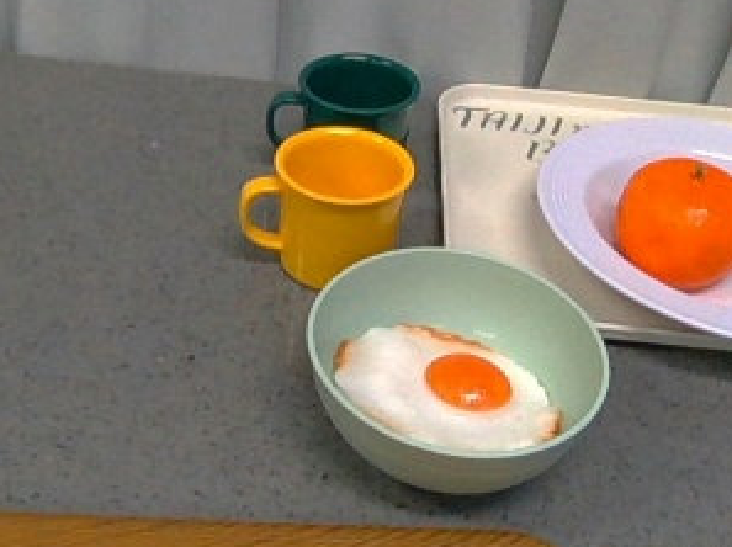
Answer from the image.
<question>Look at the yellow mug: is the fried egg to its left or its right in the photo?
Options: right | left</question>
<answer>right</answer>
<question>With the yellow mug as the goal, is the required motion of the pale green bowl at (491, 466) to the left or to the right in the image?
Options: right | left</question>
<answer>left</answer>
<question>The yellow mug remains still. In the picture, must the fried egg travel down or up to get to it?
Options: down | up</question>
<answer>up</answer>
<question>Is the pale green bowl at (491, 466) narrow enough relative to a 6 cm gripper opening?
Options: Yes | No</question>
<answer>No</answer>
<question>The pale green bowl at (491, 466) won't move. To reach it, does the fried egg go up or down in the image?
Options: up | down</question>
<answer>down</answer>
